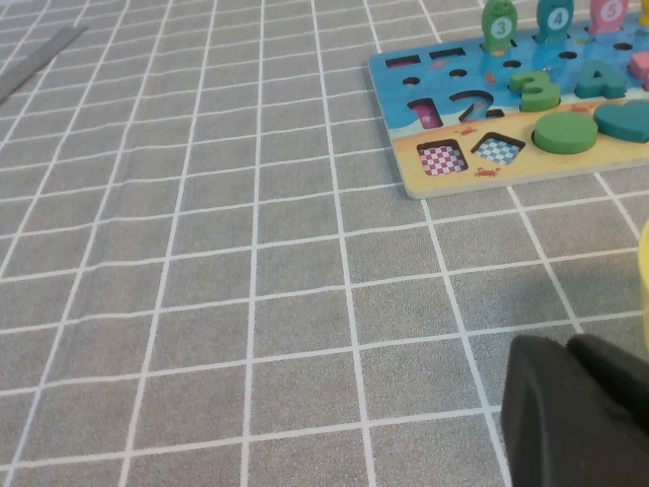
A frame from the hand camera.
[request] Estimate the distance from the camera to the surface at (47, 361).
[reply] 29.6 centimetres
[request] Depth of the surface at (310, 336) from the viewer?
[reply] 28.2 centimetres
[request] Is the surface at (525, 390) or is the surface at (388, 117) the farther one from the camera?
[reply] The surface at (388, 117)
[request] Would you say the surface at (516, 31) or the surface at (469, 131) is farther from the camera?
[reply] The surface at (516, 31)
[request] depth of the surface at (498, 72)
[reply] 42.5 centimetres
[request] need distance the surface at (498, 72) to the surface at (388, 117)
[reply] 8.8 centimetres
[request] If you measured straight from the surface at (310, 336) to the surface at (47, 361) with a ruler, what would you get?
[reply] 12.7 centimetres
